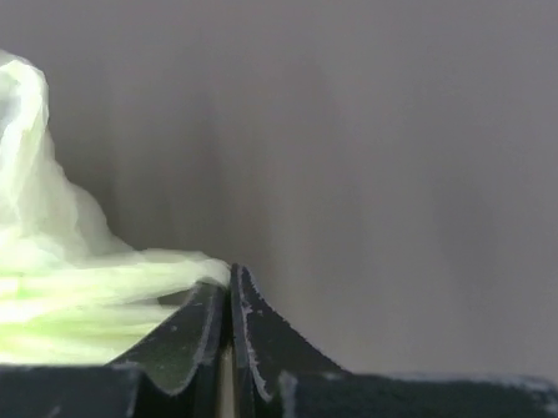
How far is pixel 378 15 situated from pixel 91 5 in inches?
7.55

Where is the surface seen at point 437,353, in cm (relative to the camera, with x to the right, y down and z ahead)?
(8.1, 7.4, 25.6)

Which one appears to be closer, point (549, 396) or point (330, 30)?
point (549, 396)

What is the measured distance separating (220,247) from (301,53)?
0.416ft

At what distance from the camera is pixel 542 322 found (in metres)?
0.252

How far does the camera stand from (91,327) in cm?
14.7

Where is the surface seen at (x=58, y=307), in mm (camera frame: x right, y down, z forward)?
(-68, 30, 145)

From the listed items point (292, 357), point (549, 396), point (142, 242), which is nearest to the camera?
point (549, 396)

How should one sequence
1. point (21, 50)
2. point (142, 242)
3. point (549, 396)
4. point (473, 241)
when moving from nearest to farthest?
point (549, 396) < point (473, 241) < point (142, 242) < point (21, 50)

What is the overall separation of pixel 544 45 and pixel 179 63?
0.212 meters

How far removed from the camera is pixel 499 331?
0.833ft

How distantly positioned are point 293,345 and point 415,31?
24.8 cm

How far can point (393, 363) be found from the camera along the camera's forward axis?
0.847 ft

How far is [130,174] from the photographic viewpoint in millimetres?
298

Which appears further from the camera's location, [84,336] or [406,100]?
[406,100]

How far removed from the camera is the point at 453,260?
0.263 m

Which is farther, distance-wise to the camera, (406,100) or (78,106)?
(78,106)

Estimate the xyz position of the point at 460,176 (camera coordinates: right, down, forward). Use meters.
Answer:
(0.097, -0.017, 0.271)

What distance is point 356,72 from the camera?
0.290m

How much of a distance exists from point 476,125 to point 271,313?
210mm

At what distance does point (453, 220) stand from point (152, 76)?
20.0cm

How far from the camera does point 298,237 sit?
0.277 meters

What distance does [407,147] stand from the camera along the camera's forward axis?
278mm
